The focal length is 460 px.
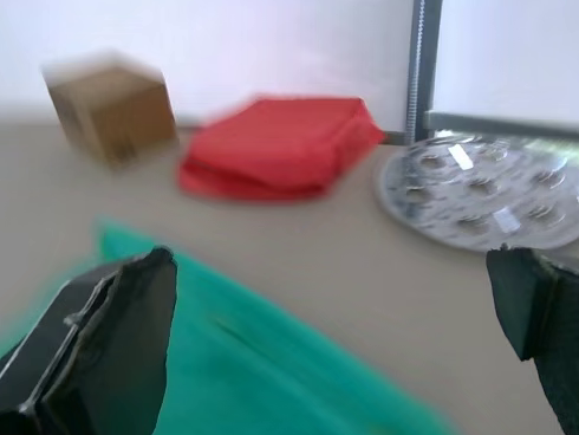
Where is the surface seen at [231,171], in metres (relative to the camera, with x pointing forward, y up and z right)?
(0.530, 0.052, -0.067)

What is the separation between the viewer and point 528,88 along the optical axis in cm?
67.9

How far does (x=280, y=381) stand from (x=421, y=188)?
11.13 inches

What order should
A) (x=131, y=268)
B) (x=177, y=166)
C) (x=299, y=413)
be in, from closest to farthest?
(x=131, y=268), (x=299, y=413), (x=177, y=166)

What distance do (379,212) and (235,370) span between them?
236mm

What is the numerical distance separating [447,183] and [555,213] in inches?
4.28

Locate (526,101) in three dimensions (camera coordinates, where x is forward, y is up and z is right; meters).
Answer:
(0.690, 0.176, 0.359)

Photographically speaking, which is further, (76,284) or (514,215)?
(514,215)

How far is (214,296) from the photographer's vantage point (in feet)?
1.169

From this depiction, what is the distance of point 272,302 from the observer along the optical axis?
0.385 metres

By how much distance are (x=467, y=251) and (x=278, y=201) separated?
0.200 m

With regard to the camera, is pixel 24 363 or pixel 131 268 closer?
pixel 24 363

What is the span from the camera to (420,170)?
1.708 ft

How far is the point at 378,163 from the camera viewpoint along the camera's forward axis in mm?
554

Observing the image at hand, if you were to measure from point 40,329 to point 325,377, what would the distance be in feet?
0.790

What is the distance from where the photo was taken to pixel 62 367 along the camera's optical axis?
62mm

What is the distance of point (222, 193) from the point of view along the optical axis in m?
0.508

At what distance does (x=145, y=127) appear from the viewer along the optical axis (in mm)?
586

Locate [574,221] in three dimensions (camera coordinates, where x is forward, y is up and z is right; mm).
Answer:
(426, -4, 266)

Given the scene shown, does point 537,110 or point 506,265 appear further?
point 537,110

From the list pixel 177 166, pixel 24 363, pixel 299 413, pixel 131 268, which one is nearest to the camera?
pixel 24 363

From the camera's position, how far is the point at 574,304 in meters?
0.075

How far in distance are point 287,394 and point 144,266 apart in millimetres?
221
